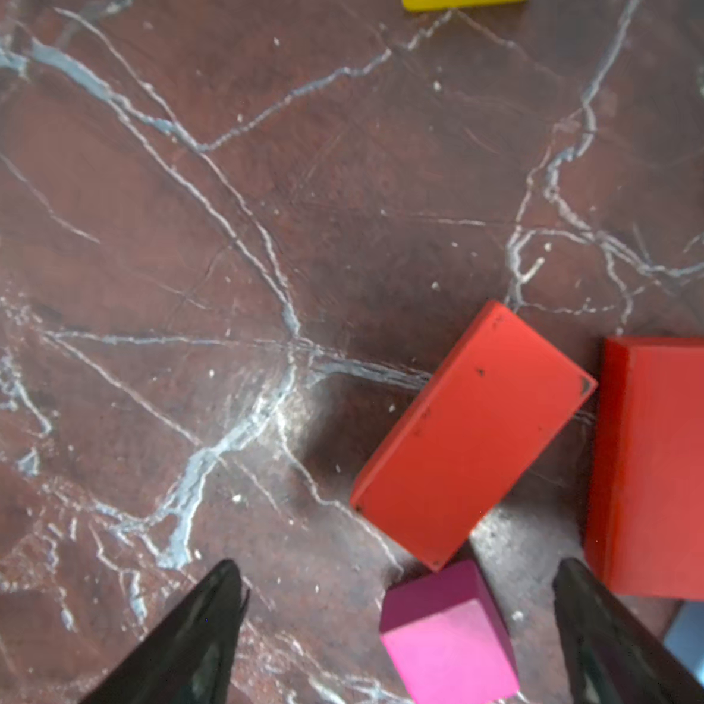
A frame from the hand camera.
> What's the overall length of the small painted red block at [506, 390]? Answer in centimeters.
5.8 cm
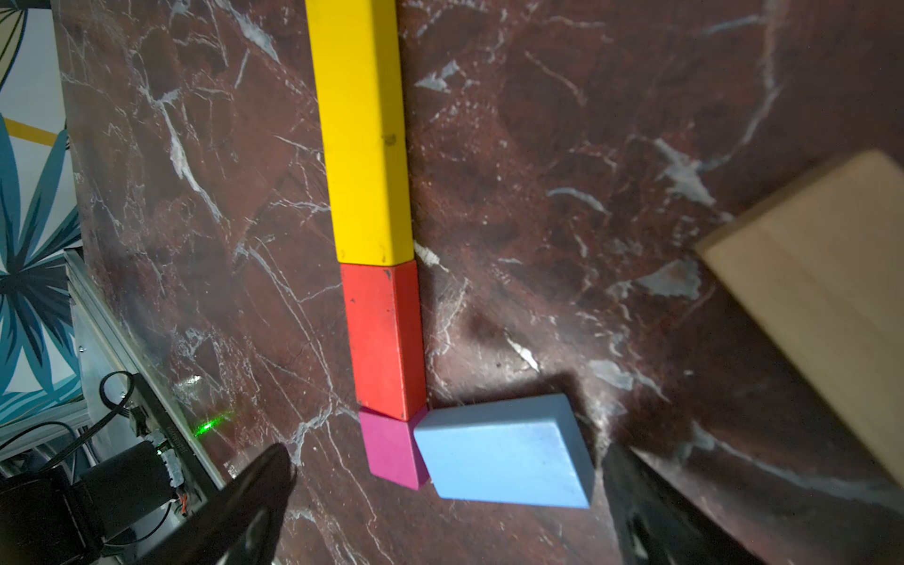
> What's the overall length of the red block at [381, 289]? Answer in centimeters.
6.0 cm
